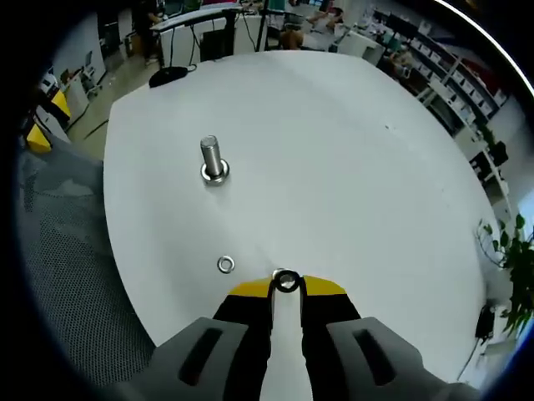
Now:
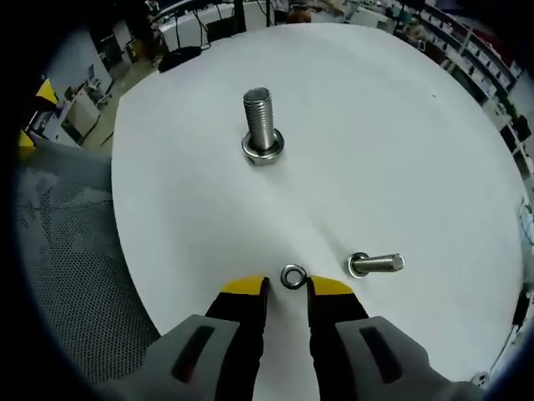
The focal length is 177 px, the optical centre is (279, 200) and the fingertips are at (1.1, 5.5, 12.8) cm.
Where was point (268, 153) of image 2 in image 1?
[218, 177]
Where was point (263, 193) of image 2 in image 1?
[212, 209]
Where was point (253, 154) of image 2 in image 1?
[207, 177]
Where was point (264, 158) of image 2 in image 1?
[214, 181]
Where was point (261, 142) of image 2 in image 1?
[213, 170]
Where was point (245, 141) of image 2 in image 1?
[203, 168]
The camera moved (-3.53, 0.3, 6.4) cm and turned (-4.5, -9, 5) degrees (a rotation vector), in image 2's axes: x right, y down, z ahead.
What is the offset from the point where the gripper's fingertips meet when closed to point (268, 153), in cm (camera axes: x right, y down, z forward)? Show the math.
Match in image 1: (218, 177)
Lens distortion: too large to triangulate
Depth ≈ 14.7 cm
Right of the camera = (x − centre x) × depth ÷ focal length = (268 − 279) × 14.7 ÷ 177 = -0.9 cm
Down from the camera = (y − centre y) × depth ÷ focal length = (153 − 200) × 14.7 ÷ 177 = -3.9 cm
From the fingertips = (right, down, depth) − fingertips = (-0.9, -3.9, 14.7) − (1.1, 5.5, 12.8) = (-2.0, -9.4, 1.9) cm
Between the fingers? no
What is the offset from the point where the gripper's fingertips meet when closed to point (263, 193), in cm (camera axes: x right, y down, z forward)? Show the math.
Match in image 1: (212, 209)
Lens distortion: too large to triangulate
Depth ≈ 15.1 cm
Right of the camera = (x − centre x) × depth ÷ focal length = (263 − 279) × 15.1 ÷ 177 = -1.4 cm
Down from the camera = (y − centre y) × depth ÷ focal length = (193 − 200) × 15.1 ÷ 177 = -0.6 cm
From the fingertips = (right, down, depth) − fingertips = (-1.4, -0.6, 15.1) − (1.1, 5.5, 12.8) = (-2.5, -6.1, 2.3) cm
Between the fingers? no
